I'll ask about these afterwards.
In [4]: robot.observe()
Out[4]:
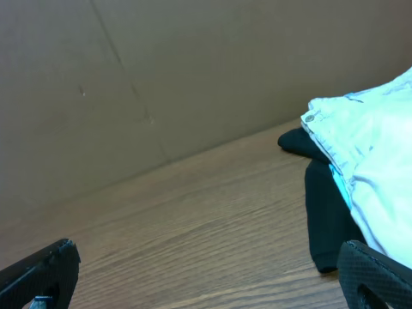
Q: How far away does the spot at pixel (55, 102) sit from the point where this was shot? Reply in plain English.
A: The range from the camera to the spot at pixel (55, 102) is 572 millimeters.
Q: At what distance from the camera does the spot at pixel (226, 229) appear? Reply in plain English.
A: The z-distance from the camera to the spot at pixel (226, 229) is 387 millimeters.
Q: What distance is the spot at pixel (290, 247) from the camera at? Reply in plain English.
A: The camera depth at the spot at pixel (290, 247) is 320 millimeters.
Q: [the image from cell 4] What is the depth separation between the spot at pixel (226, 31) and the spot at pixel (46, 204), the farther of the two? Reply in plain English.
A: Depth-wise, the spot at pixel (46, 204) exceeds the spot at pixel (226, 31) by 172 millimeters.
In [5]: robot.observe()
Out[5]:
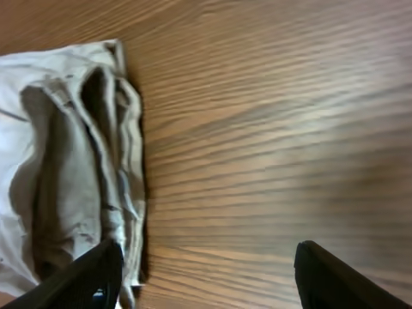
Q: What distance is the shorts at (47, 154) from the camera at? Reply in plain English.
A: The camera is separated from the shorts at (47, 154) by 260 millimeters.
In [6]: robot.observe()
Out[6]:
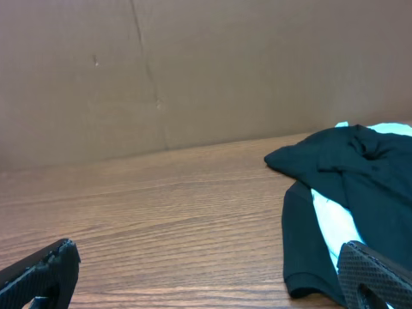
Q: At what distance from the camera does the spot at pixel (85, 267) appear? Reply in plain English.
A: The camera sees the spot at pixel (85, 267) at a depth of 358 millimeters.
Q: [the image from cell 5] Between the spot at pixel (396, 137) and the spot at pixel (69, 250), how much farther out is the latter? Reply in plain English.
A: The spot at pixel (69, 250) sits deeper in the scene than the spot at pixel (396, 137), by 96 millimeters.
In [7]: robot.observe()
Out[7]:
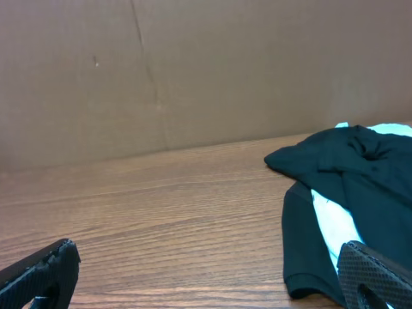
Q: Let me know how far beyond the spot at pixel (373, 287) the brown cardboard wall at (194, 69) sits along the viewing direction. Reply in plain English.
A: How much farther the brown cardboard wall at (194, 69) is than the spot at pixel (373, 287) from the camera: 486 millimeters.
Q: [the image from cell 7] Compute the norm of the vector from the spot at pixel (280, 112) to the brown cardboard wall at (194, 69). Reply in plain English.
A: A straight line from the spot at pixel (280, 112) to the brown cardboard wall at (194, 69) would be 208 millimeters long.
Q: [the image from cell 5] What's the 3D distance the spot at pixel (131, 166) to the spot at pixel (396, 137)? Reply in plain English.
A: The distance separating the spot at pixel (131, 166) and the spot at pixel (396, 137) is roughly 218 millimeters.
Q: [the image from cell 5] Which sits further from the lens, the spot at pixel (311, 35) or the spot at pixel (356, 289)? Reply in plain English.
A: Between the spot at pixel (311, 35) and the spot at pixel (356, 289), the one that lies farther from the camera is the spot at pixel (311, 35).
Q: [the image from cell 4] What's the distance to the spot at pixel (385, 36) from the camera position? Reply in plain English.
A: The depth of the spot at pixel (385, 36) is 554 millimeters.
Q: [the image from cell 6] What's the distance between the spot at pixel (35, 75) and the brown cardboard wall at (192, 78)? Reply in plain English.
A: The spot at pixel (35, 75) and the brown cardboard wall at (192, 78) sit about 325 millimeters from each other.
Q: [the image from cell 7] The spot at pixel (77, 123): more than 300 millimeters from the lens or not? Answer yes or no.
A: Yes.
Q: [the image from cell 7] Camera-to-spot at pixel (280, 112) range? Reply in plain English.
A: Judging by eye, the spot at pixel (280, 112) is 607 millimeters from the camera.
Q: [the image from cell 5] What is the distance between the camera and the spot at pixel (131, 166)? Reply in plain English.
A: The spot at pixel (131, 166) has a depth from the camera of 271 millimeters.
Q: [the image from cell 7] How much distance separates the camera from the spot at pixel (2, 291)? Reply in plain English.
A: The depth of the spot at pixel (2, 291) is 62 millimeters.
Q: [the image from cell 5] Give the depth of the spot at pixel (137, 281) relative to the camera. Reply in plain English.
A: The camera is separated from the spot at pixel (137, 281) by 273 millimeters.
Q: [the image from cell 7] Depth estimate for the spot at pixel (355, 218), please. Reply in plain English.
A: Relative to the camera, the spot at pixel (355, 218) sits at a depth of 338 millimeters.
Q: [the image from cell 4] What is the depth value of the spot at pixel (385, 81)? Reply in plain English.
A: Looking through the camera, the spot at pixel (385, 81) is about 599 millimeters away.
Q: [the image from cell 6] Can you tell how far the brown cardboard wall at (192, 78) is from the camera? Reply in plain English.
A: In camera coordinates, the brown cardboard wall at (192, 78) has a depth of 571 millimeters.
